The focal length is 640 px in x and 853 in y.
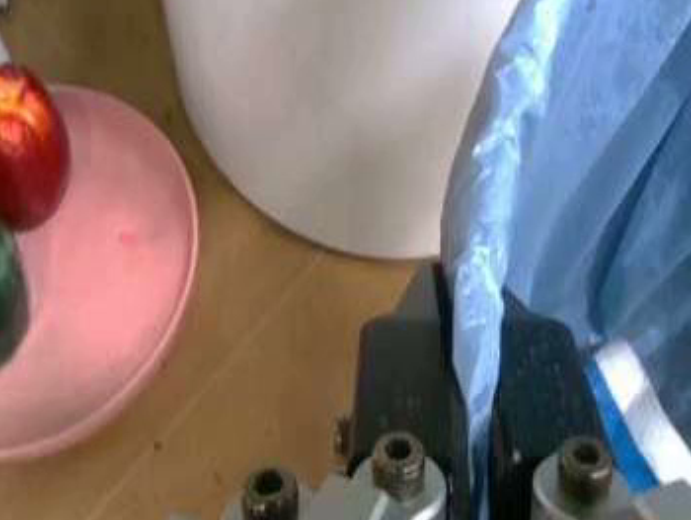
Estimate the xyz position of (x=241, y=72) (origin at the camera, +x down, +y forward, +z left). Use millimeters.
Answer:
(-88, 414, 63)

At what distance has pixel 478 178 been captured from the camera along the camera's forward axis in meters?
0.105

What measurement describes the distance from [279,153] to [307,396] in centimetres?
12.6

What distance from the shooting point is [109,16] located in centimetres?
56.6

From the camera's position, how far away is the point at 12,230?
0.452 metres

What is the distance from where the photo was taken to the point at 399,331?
0.112 metres

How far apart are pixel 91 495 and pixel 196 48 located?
22.4cm

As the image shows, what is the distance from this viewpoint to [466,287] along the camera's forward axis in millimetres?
100

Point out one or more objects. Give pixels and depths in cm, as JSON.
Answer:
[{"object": "pink plate", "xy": [133, 301], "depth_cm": 44.6}, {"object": "apple", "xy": [14, 143], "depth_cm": 42.2}]

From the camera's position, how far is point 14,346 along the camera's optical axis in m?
0.423

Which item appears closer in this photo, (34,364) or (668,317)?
(668,317)

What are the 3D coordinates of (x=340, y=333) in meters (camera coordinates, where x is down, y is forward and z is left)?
(0.040, 0.467, 0.001)

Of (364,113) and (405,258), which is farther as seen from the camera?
(405,258)

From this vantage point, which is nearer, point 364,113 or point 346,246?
point 364,113

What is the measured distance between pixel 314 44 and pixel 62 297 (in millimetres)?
217

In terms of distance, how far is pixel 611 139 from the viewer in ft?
0.617

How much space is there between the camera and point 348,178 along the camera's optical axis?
1.418 ft

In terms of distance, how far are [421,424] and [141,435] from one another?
368 millimetres
